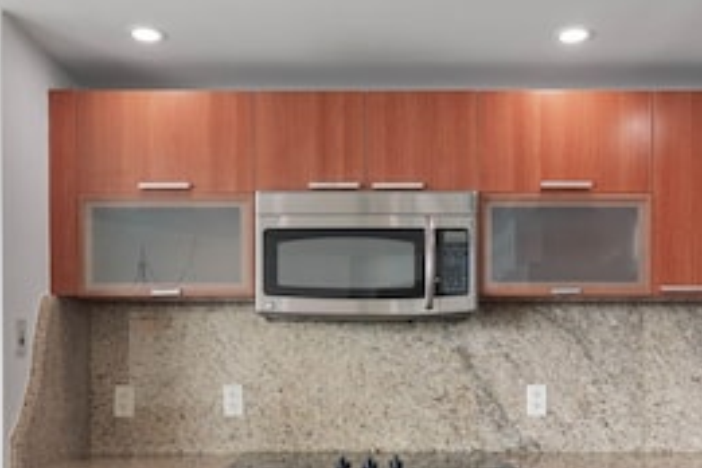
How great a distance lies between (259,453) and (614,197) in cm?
152

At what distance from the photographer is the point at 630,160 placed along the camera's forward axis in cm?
304

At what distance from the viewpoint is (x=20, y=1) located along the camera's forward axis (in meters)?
2.70

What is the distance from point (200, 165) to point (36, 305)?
691mm

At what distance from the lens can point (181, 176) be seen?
3.04m

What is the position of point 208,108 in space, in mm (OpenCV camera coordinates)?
(-463, -397, 3063)

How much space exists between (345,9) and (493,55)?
1.99 ft

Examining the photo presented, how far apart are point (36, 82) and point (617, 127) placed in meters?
1.89

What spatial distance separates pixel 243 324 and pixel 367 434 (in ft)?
1.97

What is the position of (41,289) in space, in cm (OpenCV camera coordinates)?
(-100, 19, 295)

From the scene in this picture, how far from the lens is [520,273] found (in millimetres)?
3013

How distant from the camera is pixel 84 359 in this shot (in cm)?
324

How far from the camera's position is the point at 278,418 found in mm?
3238

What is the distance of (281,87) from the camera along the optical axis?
3405mm

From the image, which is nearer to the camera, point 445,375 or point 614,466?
point 614,466

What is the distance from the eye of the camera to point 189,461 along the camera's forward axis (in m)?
3.06

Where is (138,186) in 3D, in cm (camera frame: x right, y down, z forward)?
(-69, -14, 303)

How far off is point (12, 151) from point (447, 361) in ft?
5.27

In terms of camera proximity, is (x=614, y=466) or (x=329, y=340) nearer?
(x=614, y=466)

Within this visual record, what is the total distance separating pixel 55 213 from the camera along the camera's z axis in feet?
9.94
